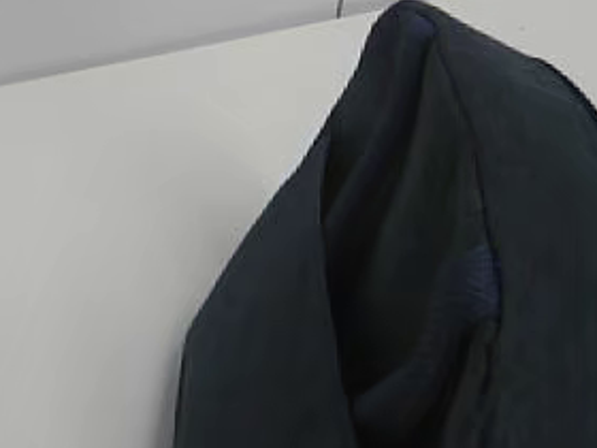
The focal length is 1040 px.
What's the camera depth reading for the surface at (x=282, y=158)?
About 52.9cm from the camera.

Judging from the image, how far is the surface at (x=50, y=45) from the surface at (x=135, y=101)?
It comes to 6.8cm.

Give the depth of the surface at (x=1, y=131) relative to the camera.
51.2cm, roughly.

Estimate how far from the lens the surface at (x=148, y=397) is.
42.0cm.

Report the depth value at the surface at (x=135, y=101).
54.2cm, roughly.

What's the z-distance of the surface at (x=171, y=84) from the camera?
Close to 55.7cm.

